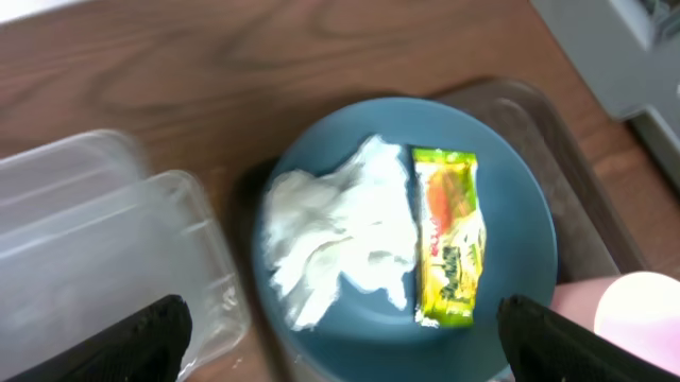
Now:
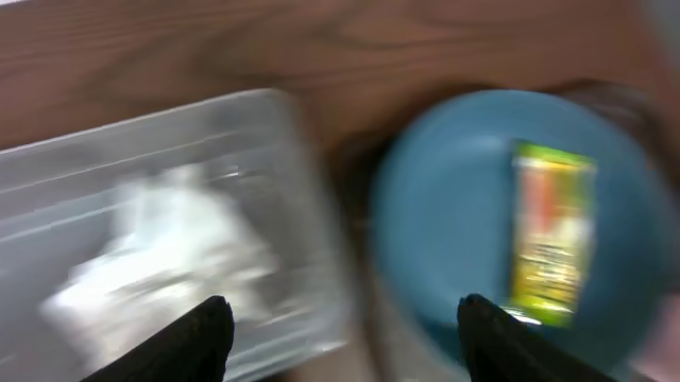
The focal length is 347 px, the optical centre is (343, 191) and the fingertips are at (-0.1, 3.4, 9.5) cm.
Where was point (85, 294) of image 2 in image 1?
out of view
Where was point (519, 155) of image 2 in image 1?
[413, 162]
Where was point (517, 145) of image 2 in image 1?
[409, 151]
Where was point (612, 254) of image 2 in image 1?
[502, 247]
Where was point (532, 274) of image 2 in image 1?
[436, 278]
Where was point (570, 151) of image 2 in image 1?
[455, 149]
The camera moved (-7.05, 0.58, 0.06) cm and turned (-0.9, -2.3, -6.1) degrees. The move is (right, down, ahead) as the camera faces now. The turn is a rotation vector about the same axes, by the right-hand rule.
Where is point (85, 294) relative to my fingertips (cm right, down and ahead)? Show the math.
In image 1: out of view, so can't triangulate
Depth by eye: about 22.2 cm
Right of the camera: about -16.8 cm
Down from the camera: about 6.7 cm
From the fingertips = (right, down, depth) - fingertips = (-16.8, 6.7, 22.2) - (-0.1, 3.4, 9.5) = (-16.7, 3.3, 12.7) cm
If I closed now, would that point be between the fingertips? no
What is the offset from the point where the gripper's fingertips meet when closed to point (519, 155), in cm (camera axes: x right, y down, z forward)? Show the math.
In image 1: (413, 162)
Lens distortion: small
Corrected for the turn = (413, 162) rotated by (0.9, 2.3, 6.1) degrees = (431, 165)
Disparity in x = 431 - 519 = -88 px
Pixels from centre = 431 - 343 = 88 px
Depth = (focal length * move right - pixels from centre * move ahead) / disparity = (347 * (-7.05) - 88 * 0.06) / (-88) = (-2446.35 - 5.28) / (-88) = -2451.63 / (-88) = 27.9 cm
Right of the camera = (x - centre x) * depth / focal length = (519 - 343) * 27.9 / 347 = 14.2 cm
Down from the camera = (y - centre y) * depth / focal length = (155 - 191) * 27.9 / 347 = -2.9 cm
From the fingertips = (right, down, depth) - fingertips = (14.2, -2.9, 27.9) - (-0.1, 3.4, 9.5) = (14.3, -6.3, 18.4) cm
If I closed now, would that point be between the fingertips? no
